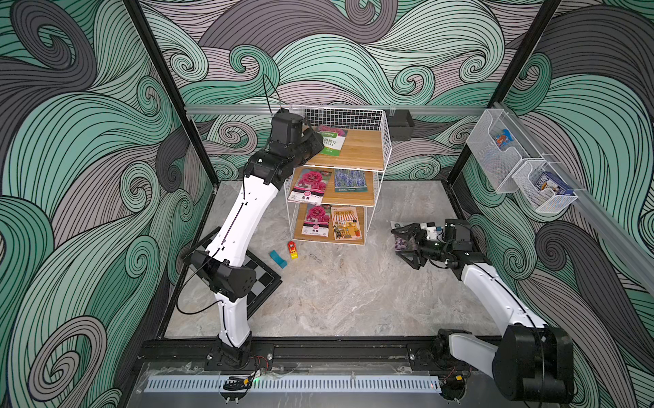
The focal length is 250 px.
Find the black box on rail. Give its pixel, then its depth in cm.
(401, 124), 97.5 cm
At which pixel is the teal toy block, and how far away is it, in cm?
(273, 253), 97.7 cm
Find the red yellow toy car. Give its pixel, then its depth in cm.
(292, 245), 97.8 cm
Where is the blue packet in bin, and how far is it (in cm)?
(545, 179), 68.7 cm
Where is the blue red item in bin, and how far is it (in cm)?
(505, 137), 84.1 cm
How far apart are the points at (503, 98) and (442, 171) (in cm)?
40.0
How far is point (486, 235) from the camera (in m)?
1.016
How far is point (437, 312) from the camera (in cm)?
83.7
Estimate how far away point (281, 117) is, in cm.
52.7
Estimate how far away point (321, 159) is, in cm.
70.1
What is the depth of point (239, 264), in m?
0.488
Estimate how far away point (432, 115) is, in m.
1.020
